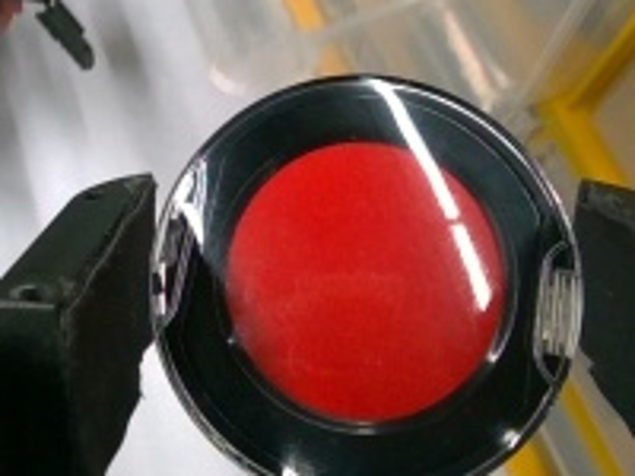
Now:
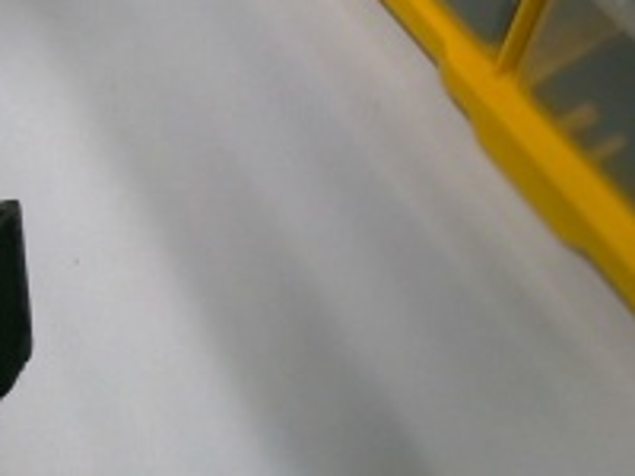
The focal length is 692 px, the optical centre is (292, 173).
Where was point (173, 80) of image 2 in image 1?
hidden
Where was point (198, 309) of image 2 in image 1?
hidden
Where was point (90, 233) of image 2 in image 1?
hidden
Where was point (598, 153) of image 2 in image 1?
hidden
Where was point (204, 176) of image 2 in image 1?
hidden
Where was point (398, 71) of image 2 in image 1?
hidden
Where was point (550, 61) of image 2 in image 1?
hidden
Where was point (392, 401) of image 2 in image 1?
hidden
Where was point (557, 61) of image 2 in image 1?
hidden
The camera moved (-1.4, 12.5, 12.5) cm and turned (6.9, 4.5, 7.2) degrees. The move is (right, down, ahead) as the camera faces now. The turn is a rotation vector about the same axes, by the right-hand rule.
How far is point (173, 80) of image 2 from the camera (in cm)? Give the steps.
Same point in image 1: hidden, so can't triangulate
Estimated depth ≈ 27.3 cm
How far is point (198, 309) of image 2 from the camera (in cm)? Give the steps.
Same point in image 1: hidden, so can't triangulate
Estimated depth ≈ 22.8 cm
